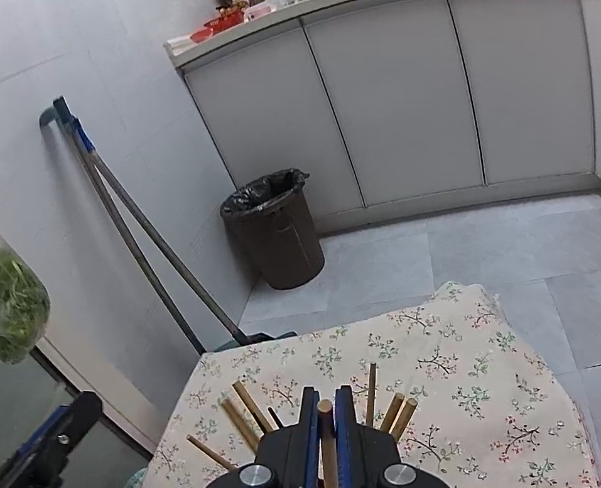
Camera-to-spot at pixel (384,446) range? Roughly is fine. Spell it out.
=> Eight centimetres.
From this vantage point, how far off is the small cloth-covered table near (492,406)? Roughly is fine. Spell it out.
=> Thirty-eight centimetres.
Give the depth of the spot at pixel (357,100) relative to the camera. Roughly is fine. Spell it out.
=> One hundred nine centimetres.
